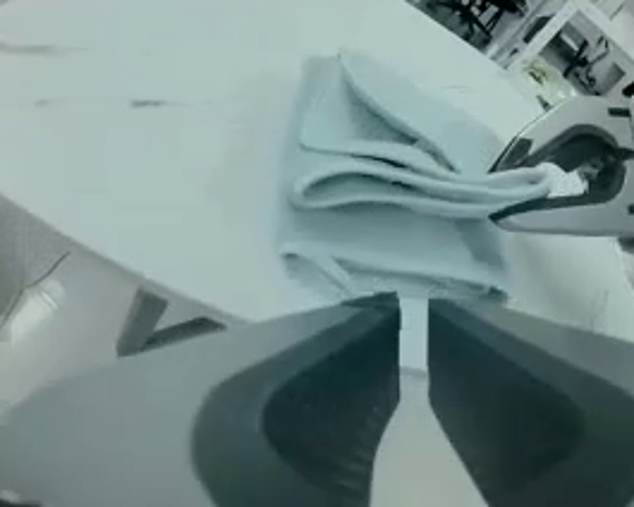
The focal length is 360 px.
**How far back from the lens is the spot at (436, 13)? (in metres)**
2.204 m

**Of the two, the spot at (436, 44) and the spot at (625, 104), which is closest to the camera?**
the spot at (625, 104)

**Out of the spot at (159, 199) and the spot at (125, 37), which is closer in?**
the spot at (159, 199)

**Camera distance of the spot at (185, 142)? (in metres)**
0.217 m

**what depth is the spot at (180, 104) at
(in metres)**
0.229 m

